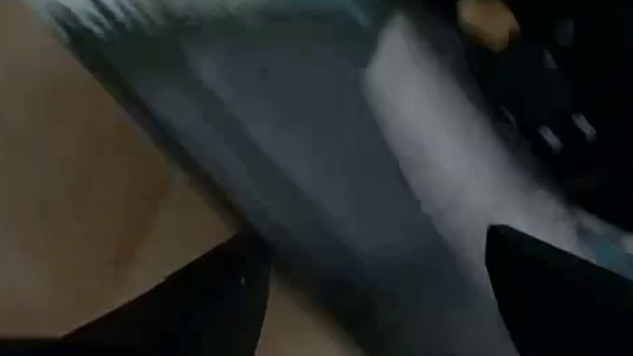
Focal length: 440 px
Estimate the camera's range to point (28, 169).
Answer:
6.7 inches.
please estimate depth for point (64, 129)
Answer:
7.1 inches.
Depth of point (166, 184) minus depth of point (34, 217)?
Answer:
1.3 inches.
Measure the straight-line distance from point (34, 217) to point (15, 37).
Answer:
2.9 inches.
